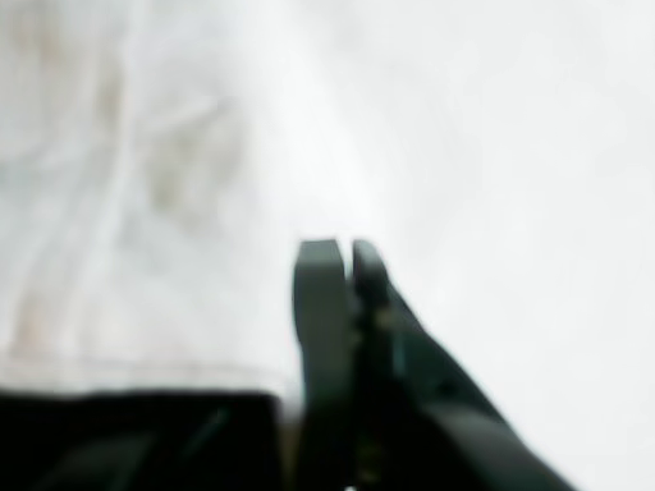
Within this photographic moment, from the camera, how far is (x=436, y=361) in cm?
9.2

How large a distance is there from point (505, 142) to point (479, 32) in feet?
0.12

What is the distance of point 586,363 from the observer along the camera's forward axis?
198 millimetres

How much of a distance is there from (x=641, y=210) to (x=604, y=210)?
0.01 meters

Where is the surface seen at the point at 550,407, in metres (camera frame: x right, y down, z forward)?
(0.062, 0.045, 0.192)

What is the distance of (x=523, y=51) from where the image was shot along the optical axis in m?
0.23

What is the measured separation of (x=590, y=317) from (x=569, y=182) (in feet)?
0.14

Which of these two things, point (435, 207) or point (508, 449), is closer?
point (508, 449)

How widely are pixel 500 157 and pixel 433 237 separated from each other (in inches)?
1.38

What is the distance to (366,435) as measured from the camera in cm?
9.6

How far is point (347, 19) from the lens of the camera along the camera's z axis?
8.50 inches

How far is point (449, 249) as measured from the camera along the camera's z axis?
19.9 centimetres

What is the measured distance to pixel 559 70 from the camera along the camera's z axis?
229 mm

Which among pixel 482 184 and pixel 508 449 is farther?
pixel 482 184

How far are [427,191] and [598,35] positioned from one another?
0.09m

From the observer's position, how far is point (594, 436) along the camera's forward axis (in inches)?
7.57

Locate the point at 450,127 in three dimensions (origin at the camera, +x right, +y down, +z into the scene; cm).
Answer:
(3.6, -3.4, 21.2)

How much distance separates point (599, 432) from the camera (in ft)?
0.63

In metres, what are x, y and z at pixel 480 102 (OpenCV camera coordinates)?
(0.046, -0.043, 0.217)

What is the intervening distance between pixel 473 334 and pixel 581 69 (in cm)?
9.8
